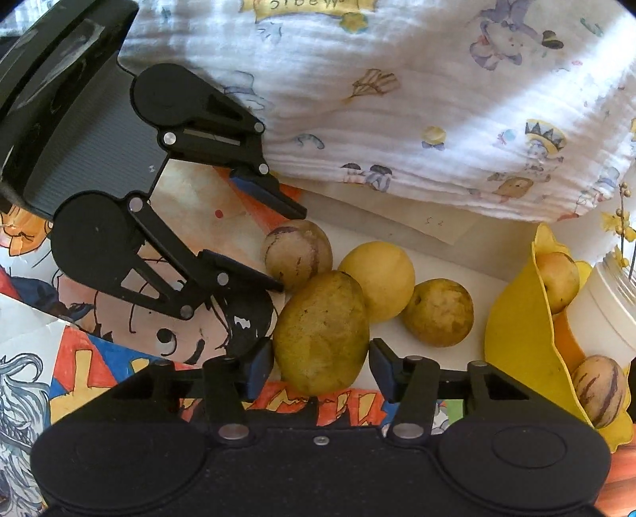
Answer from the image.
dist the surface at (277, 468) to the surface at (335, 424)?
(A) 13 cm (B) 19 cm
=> A
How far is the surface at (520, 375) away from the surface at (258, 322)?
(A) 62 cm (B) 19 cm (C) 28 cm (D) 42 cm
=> B
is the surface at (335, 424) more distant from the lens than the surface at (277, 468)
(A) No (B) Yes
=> B
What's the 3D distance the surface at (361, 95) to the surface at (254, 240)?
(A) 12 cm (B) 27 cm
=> A
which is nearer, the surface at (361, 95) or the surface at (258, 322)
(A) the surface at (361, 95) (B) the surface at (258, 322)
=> A
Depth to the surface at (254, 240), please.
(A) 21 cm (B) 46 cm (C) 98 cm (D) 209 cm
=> A
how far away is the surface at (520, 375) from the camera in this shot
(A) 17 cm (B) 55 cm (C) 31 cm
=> A
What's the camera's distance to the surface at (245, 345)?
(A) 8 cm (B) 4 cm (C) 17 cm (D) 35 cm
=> C
